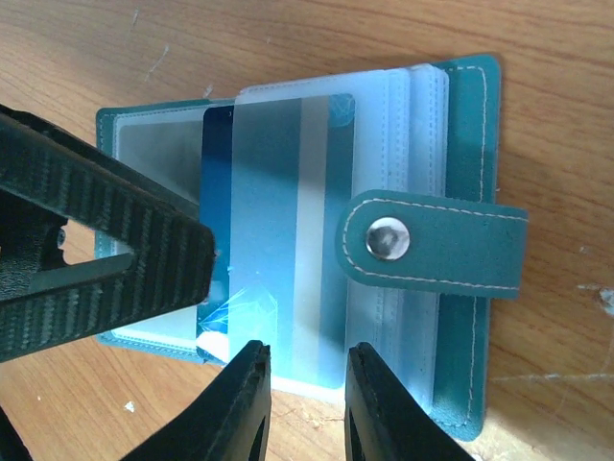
(1) What is the Euclidean distance between pixel column 505, row 66 and the open card holder seen at column 467, row 144?
[a] 4.8 cm
[b] 1.1 cm
[c] 2.3 cm
[d] 10.3 cm
Solution: [c] 2.3 cm
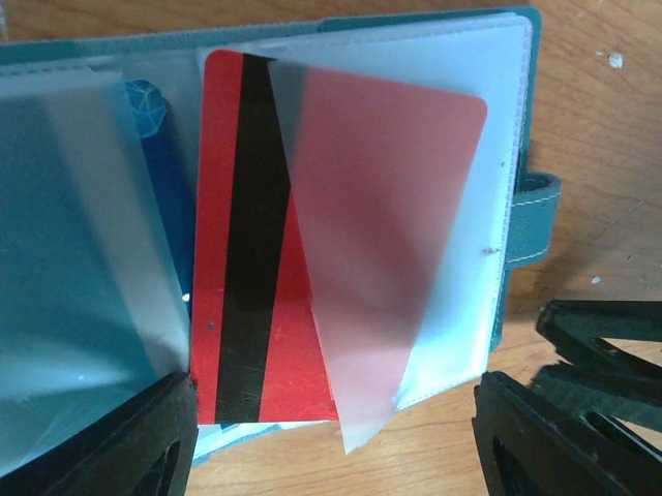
(2) What is the Euclidean distance between pixel column 67, row 195 and the red credit card seen at column 300, row 362?
[a] 5.6 cm
[b] 21.4 cm
[c] 11.0 cm
[d] 41.8 cm
Solution: [a] 5.6 cm
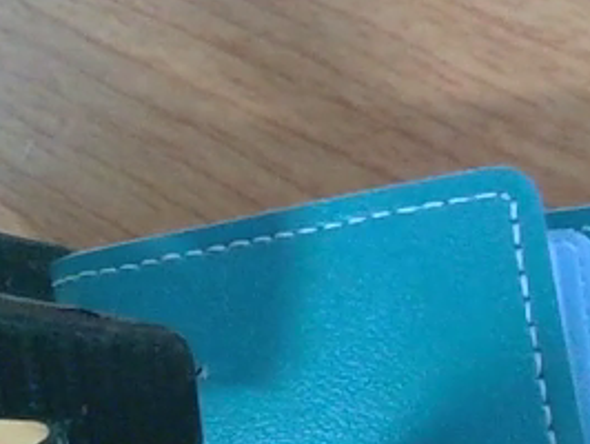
(3) What is the Euclidean distance between pixel column 551, row 245 and the cover seen at column 360, row 362?
[a] 2.5 cm
[b] 1.5 cm
[c] 7.4 cm
[d] 4.3 cm
Solution: [a] 2.5 cm
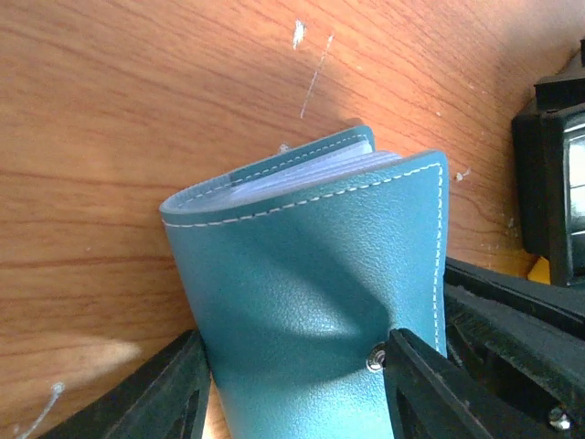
(4) What is the Euclidean distance between pixel column 515, row 387 and the card holder seen at column 311, row 283?
[a] 10.5 cm
[b] 5.7 cm
[c] 19.3 cm
Solution: [a] 10.5 cm
